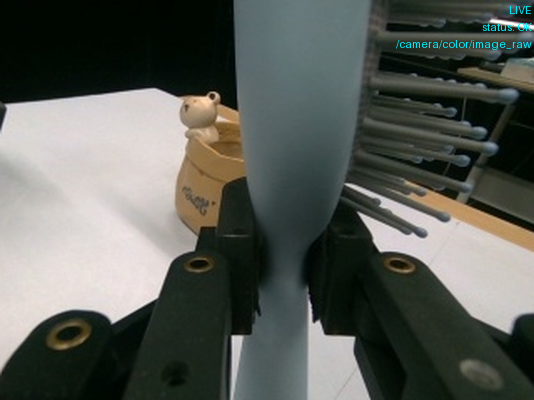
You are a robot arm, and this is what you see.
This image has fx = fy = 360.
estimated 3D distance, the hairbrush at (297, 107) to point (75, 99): 0.527 m.
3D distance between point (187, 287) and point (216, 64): 1.515 m.
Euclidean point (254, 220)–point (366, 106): 0.039 m.
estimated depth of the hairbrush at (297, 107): 0.064 m.
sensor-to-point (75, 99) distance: 0.496 m.
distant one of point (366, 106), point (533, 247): Point (533, 247).
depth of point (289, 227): 0.080 m.
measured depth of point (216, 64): 1.457 m.
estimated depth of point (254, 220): 0.083 m.
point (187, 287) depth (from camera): 0.065 m.
